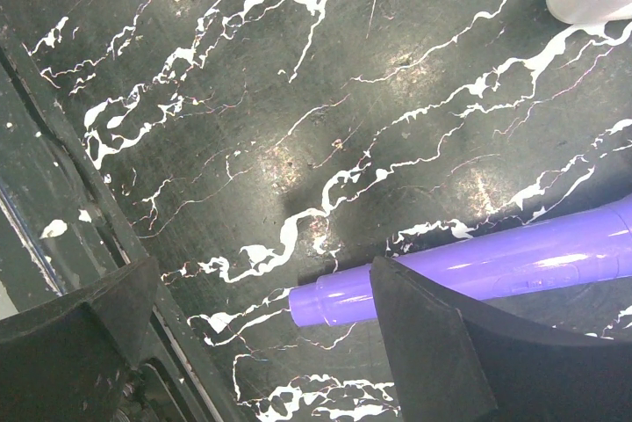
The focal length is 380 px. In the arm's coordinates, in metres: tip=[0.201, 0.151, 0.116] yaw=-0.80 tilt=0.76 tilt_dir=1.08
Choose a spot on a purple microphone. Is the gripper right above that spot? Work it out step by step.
Purple microphone: pixel (573, 250)
Going straight down, the gripper lands at: (308, 219)
Error right in the picture ≈ 0.134 m
Error up in the picture ≈ -0.004 m
Picture right, in the arm's axes = (cos(yaw), sin(yaw)) = (cos(-0.80), sin(-0.80)) = (0.697, -0.717)
Picture up, in the arm's axes = (-sin(yaw), cos(yaw)) = (0.717, 0.697)
Move = error right * picture right + error up * picture up = 0.134 * (0.697, -0.717) + (-0.004) * (0.717, 0.697) = (0.091, -0.099) m
Target = tip + move = (0.201, 0.151) + (0.091, -0.099) = (0.292, 0.052) m
Distance to move = sqrt(0.091^2 + (-0.099)^2) = 0.134 m
Lined up (within 0.02 m)? 0.134 >= 0.02, so no
